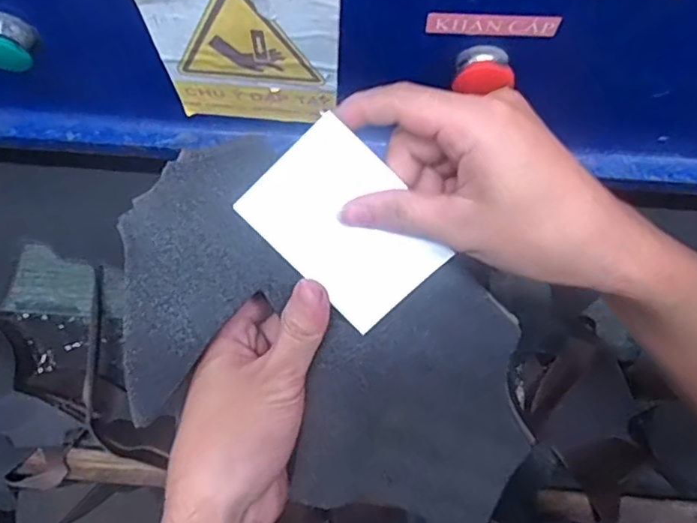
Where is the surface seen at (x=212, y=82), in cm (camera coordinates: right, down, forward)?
(-10.5, -13.9, 42.8)

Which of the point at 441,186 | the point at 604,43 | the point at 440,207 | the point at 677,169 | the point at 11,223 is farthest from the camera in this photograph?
the point at 11,223

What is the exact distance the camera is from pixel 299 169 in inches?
11.66

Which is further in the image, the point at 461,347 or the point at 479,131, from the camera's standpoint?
the point at 461,347

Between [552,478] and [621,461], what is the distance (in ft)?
0.222

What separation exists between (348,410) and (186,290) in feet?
0.353

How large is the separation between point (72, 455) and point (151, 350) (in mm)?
324

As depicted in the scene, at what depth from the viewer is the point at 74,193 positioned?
665mm

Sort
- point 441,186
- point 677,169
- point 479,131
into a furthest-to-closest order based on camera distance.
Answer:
point 677,169, point 441,186, point 479,131

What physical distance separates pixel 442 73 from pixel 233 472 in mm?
283

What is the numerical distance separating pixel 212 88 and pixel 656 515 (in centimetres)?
53.0

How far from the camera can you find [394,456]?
0.319 meters

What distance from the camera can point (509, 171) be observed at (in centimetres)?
24.9

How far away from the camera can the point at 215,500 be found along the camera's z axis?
261 millimetres

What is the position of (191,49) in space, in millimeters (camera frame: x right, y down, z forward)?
(-110, -149, 385)

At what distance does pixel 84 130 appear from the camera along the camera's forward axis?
0.492 m

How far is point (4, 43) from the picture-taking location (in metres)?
0.367

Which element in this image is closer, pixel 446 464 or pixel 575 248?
pixel 575 248

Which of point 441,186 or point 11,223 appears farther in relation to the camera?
point 11,223

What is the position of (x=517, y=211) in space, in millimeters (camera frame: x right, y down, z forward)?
(76, -23, 254)

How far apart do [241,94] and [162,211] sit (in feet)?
0.607

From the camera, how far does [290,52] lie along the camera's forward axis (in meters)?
0.381

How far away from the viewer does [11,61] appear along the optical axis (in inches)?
14.85
